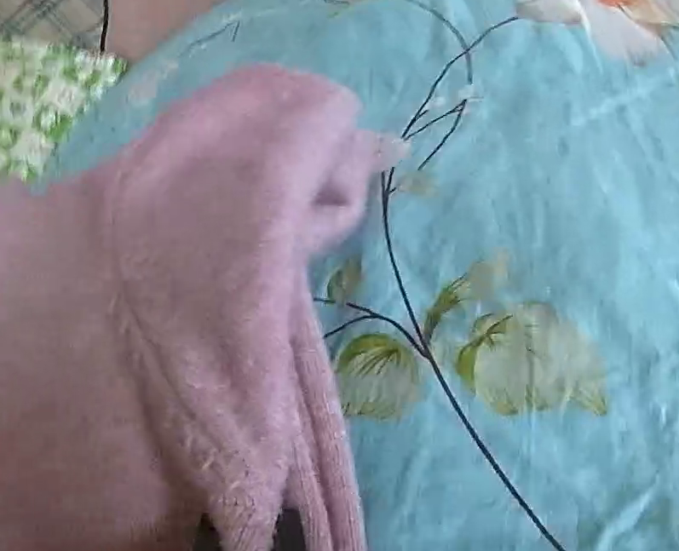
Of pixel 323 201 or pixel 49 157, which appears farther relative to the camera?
pixel 49 157

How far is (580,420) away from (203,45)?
423mm

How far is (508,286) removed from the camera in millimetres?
152

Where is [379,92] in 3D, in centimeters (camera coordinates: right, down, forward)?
(2.3, -9.4, 25.8)

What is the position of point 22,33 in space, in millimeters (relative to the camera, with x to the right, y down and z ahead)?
(-364, -328, 519)

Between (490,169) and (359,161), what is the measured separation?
50 mm

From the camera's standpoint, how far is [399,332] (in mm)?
158

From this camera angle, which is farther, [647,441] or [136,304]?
[136,304]

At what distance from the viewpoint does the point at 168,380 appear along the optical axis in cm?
11.5

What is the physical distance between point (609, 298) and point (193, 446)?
0.384 feet

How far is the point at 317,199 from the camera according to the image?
0.170m

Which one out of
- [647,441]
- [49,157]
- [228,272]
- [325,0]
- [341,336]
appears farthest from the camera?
[49,157]

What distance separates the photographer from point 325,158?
0.174 metres

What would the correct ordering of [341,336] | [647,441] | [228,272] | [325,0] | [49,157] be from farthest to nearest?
[49,157] > [325,0] > [341,336] > [228,272] > [647,441]

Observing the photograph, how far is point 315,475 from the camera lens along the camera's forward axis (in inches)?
4.52

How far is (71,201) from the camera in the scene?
0.687ft

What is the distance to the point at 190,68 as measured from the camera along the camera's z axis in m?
0.412

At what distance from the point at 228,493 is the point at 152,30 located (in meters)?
0.542

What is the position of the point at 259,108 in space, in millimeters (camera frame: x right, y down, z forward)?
(-29, -66, 198)

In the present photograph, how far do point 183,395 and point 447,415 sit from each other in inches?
2.67

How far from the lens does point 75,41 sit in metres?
0.526

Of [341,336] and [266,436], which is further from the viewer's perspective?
[341,336]
